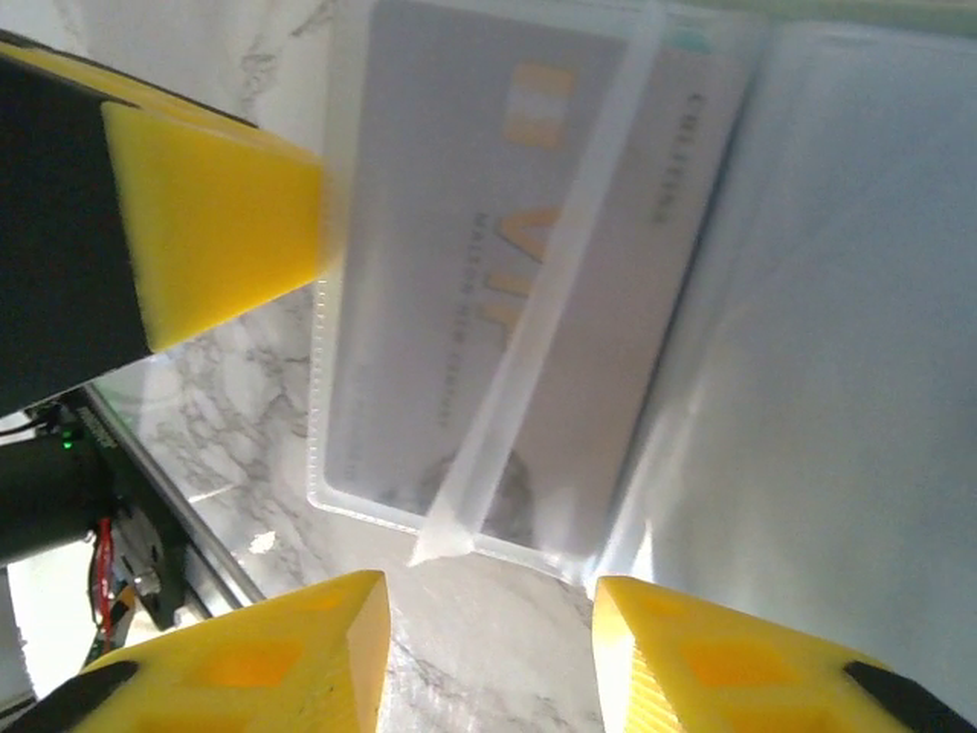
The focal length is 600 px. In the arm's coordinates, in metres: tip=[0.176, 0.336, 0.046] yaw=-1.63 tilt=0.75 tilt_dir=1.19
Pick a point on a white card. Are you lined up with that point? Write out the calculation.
White card: at (458, 275)
Spot straight below the gripper: (584, 543)
Offset right in the image ~ -0.016 m
Offset up in the image ~ 0.049 m
Image right, in the arm's axes = (cos(yaw), sin(yaw)) = (cos(-1.63), sin(-1.63)) = (-0.059, -0.998)
Image up, in the arm's axes = (-sin(yaw), cos(yaw)) = (0.998, -0.059)
Move = offset right * image right + offset up * image up = -0.016 * (-0.059, -0.998) + 0.049 * (0.998, -0.059) = (0.050, 0.013) m
Target = tip + move = (0.176, 0.336) + (0.050, 0.013) = (0.226, 0.349) m
Length of the move = sqrt(0.050**2 + 0.013**2) = 0.052 m
Lined up (within 0.02 m)? 0.052 >= 0.02, so no
